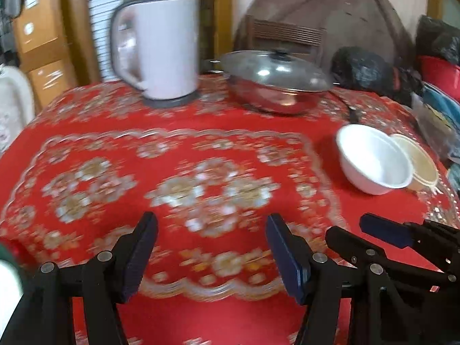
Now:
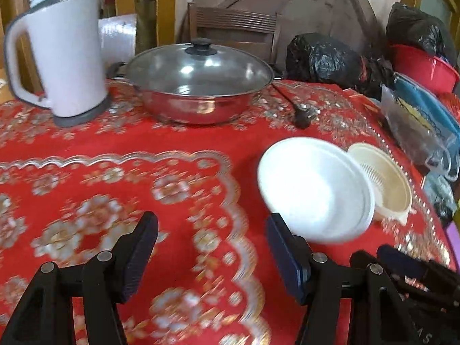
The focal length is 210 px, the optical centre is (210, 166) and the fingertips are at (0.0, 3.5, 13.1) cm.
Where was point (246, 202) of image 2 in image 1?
[327, 168]
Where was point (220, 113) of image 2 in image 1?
[296, 106]
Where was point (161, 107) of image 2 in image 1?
[252, 97]
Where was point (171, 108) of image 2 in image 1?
[260, 98]
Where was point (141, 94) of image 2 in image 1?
[235, 85]
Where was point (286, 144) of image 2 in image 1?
[351, 127]
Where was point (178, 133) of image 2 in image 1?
[266, 119]
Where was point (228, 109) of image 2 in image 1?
[302, 104]
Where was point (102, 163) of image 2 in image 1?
[209, 136]
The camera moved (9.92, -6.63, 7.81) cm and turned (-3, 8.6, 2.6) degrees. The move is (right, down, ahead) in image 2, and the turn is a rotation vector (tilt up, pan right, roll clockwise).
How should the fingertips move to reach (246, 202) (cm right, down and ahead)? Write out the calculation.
In image 1: (327, 168)
Lens distortion: large, but it has little effect on this depth
Corrected for the turn = (327, 168) rotated by (3, -8.6, -2.6) degrees = (288, 153)
Shift in y = 153 - 202 = -49 px
Pixels from centre = 153 - 166 = -13 px
Depth = (focal length * move down - pixels from centre * move ahead) / shift = (210 * (-6.63) - (-13) * 7.81) / (-49) = (-1392.3 - (-101.53)) / (-49) = -1290.77 / (-49) = 26.3 cm
Right of the camera = (x - centre x) * depth / focal length = (246 - 210) * 26.3 / 210 = 4.5 cm
Down from the camera = (y - centre y) * depth / focal length = (202 - 166) * 26.3 / 210 = 4.5 cm
From the fingertips = (right, down, depth) - fingertips = (4.5, 4.5, 26.3) - (0.0, 3.5, 13.1) = (4.5, 1.0, 13.2) cm
Would the fingertips close on that exact spot? no
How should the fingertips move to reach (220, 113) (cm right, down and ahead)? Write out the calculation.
In image 1: (296, 106)
Lens distortion: too large to triangulate
Depth by eye ≈ 31.0 cm
Right of the camera ≈ 1.4 cm
Down from the camera ≈ -8.1 cm
From the fingertips = (right, down, depth) - fingertips = (1.4, -8.1, 31.0) - (0.0, 3.5, 13.1) = (1.4, -11.6, 17.9) cm
Would the fingertips close on that exact spot? no
